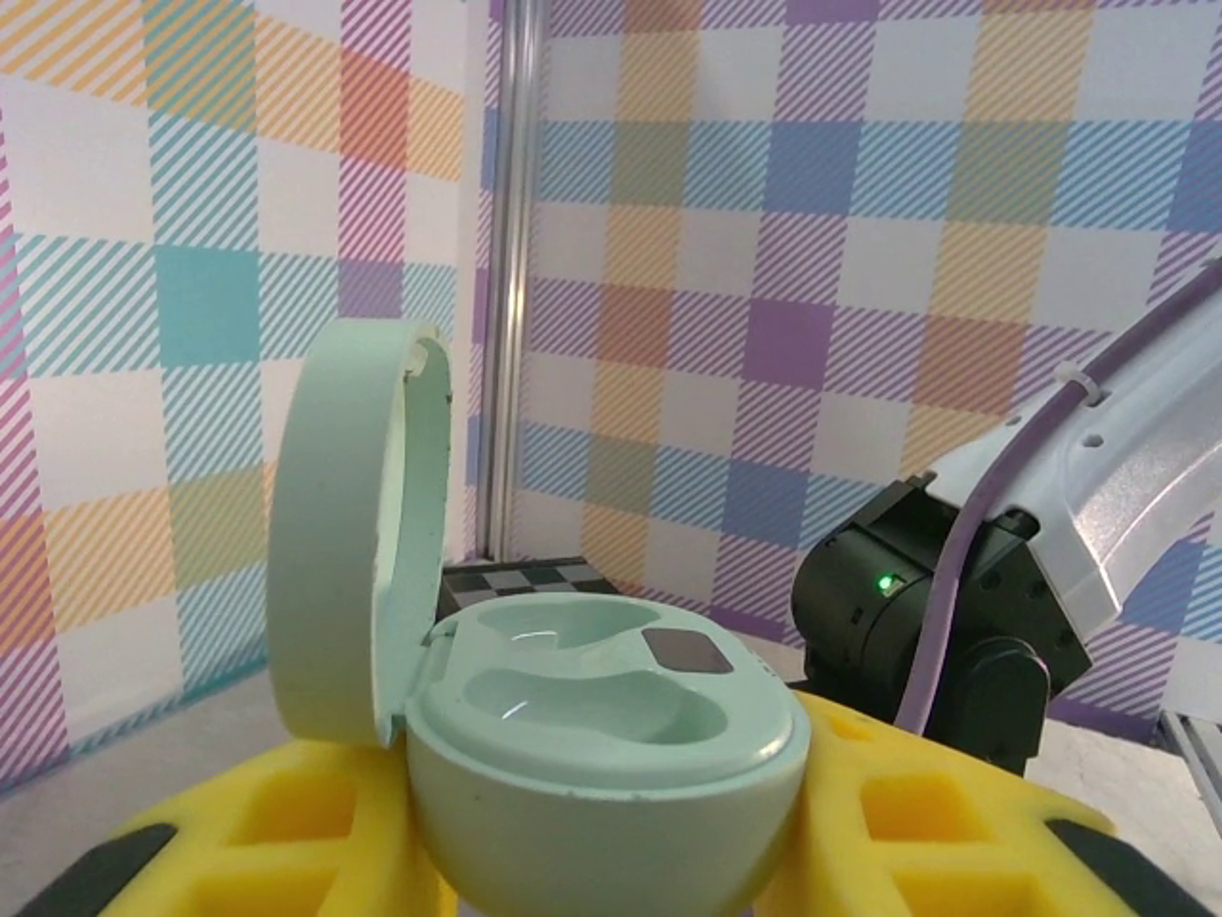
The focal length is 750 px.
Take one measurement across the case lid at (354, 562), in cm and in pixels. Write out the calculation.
True span ≈ 3.7 cm
Edge pixels: (342, 742), (371, 319)
Span in the image = √((371 − 342)² + (742 − 319)²) = 424 px
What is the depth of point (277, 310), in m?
0.630
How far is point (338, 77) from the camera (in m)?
0.642
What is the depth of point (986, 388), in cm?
71.7
